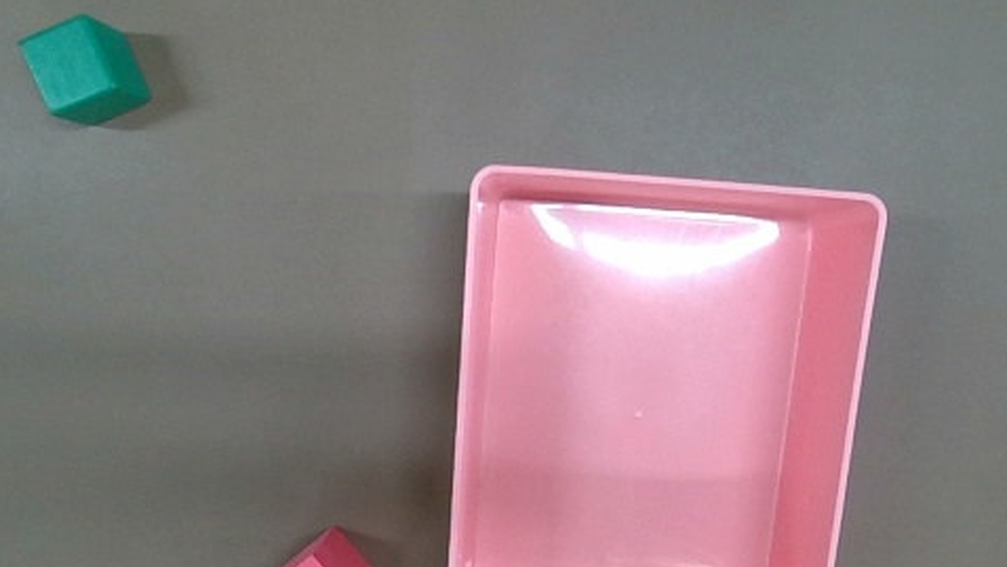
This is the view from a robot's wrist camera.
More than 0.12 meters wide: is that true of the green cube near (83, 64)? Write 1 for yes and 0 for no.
0
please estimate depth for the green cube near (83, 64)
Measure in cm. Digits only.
51.5
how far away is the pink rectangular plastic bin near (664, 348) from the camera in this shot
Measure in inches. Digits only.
22.8
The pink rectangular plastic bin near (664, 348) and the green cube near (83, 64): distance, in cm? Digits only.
42.6
